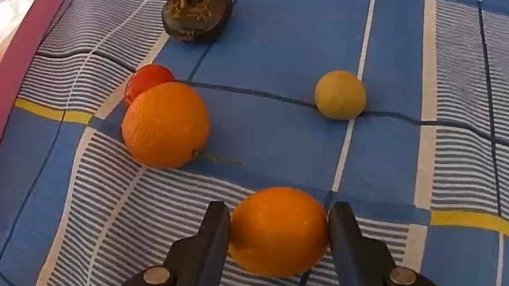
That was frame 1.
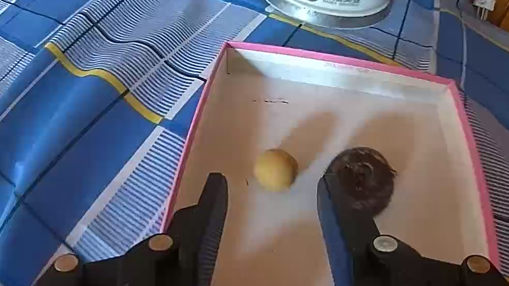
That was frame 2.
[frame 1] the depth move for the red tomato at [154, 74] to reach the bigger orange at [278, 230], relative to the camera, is closer
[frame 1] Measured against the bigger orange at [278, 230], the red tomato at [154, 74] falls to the left in the image.
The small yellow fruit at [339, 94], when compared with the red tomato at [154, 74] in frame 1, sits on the right.
